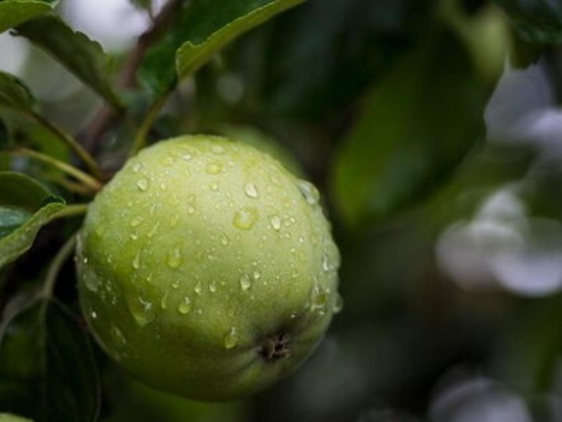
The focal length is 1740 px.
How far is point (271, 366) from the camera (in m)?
0.457
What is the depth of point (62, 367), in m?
0.495
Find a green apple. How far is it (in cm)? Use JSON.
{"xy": [207, 269], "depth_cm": 42.9}
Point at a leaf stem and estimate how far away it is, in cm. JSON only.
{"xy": [64, 169], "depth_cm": 49.1}
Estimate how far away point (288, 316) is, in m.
0.444
